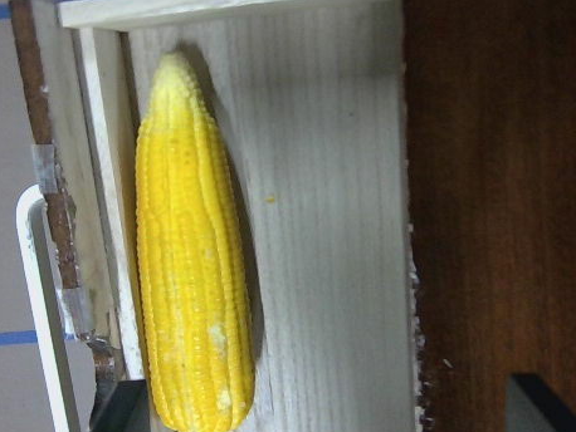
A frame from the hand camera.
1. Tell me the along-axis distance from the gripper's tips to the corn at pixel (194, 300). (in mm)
105 mm from the fingertips.
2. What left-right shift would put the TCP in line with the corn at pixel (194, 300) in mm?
51 mm left or so.
